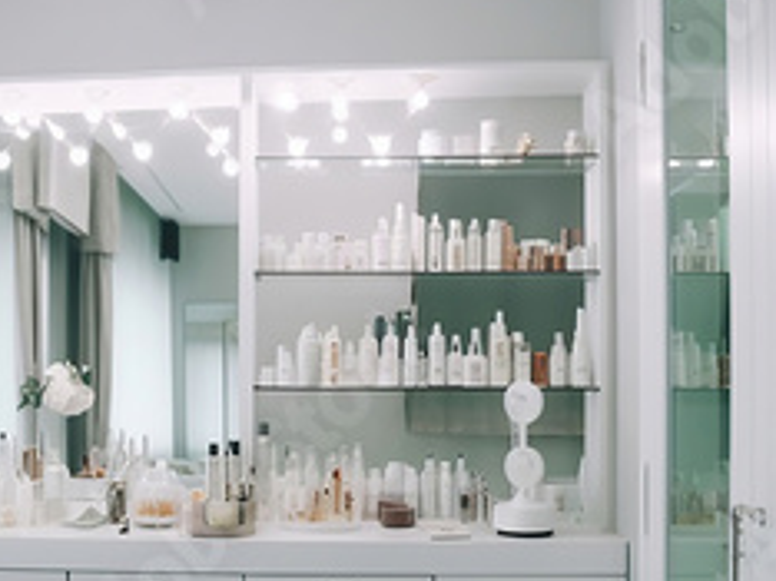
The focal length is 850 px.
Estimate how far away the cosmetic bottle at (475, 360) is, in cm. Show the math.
Endpoints: (475, 326), (476, 386)
Actual span ≈ 19.9 cm
Span in the image = √((476 − 475)² + (386 − 326)²) = 60 px
Distance from the camera = focal length × actual span ÷ span in the image = 850 × 19.9 ÷ 60 = 281.9 cm
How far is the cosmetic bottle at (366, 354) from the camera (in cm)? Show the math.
Endpoints: (368, 325), (368, 385)
Actual span ≈ 20.2 cm
Span in the image = 385 − 325 = 60 px
Distance from the camera = focal length × actual span ÷ span in the image = 850 × 20.2 ÷ 60 = 286.2 cm
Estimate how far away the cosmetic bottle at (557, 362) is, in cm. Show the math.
Endpoints: (559, 331), (559, 386)
Actual span ≈ 18.2 cm
Span in the image = 386 − 331 = 55 px
Distance from the camera = focal length × actual span ÷ span in the image = 850 × 18.2 ÷ 55 = 281.3 cm
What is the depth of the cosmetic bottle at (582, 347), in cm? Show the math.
Endpoints: (581, 307), (581, 386)
Actual span ≈ 26.0 cm
Span in the image = 386 − 307 = 79 px
Distance from the camera = focal length × actual span ÷ span in the image = 850 × 26.0 ÷ 79 = 279.7 cm
